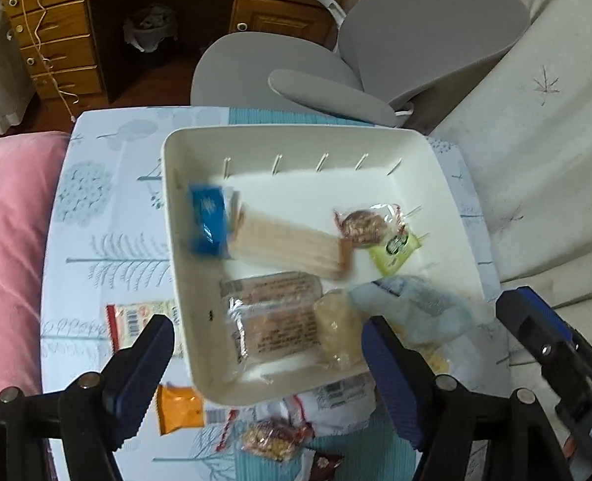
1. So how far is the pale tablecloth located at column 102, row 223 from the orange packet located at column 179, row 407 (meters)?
Looks like 0.214m.
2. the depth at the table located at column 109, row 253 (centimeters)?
That's 28.3cm.
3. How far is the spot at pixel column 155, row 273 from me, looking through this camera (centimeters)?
Roughly 29.3cm from the viewpoint.
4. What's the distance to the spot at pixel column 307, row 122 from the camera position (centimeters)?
Looks like 42.3cm.
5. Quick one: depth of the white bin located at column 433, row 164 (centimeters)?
Roughly 35.4cm.
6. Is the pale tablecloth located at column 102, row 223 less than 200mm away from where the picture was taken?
nope
